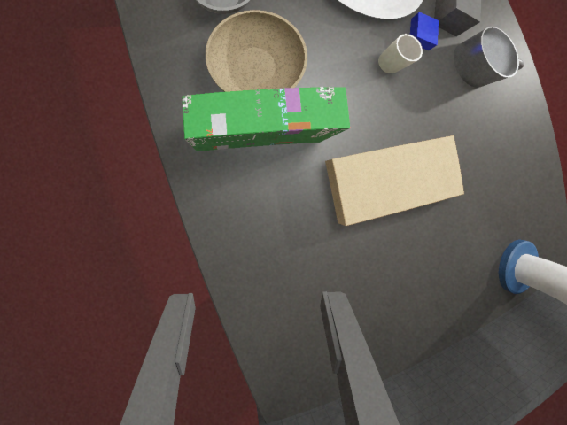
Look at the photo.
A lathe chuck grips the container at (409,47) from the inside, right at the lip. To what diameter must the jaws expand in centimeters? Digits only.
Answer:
3.3
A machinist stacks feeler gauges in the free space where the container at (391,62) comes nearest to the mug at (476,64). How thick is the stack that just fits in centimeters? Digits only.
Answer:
10.0
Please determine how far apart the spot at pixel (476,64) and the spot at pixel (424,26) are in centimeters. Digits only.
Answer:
9.0
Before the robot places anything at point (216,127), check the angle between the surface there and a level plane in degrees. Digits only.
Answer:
0
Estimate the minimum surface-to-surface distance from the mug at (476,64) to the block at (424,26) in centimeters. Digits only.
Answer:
4.6
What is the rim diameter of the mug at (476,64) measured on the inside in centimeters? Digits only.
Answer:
7.3
